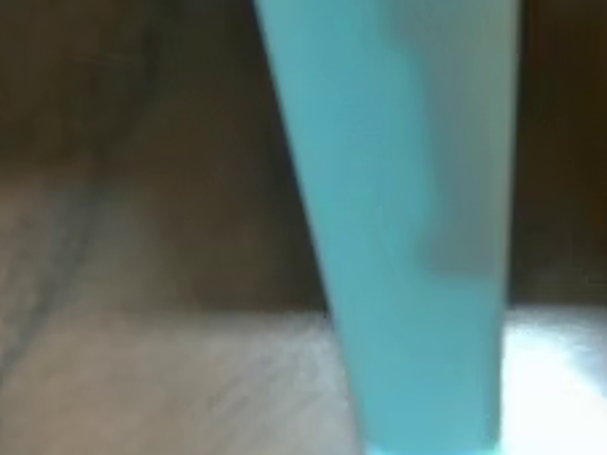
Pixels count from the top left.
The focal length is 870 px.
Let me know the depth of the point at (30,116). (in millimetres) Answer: I'd estimate 77 millimetres.
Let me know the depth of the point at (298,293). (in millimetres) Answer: I'd estimate 85 millimetres.
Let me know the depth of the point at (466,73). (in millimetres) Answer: I'd estimate 66 millimetres.
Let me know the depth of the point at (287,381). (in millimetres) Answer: I'd estimate 91 millimetres.
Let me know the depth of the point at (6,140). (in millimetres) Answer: I'd estimate 78 millimetres.
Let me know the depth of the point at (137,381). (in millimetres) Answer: I'd estimate 91 millimetres.
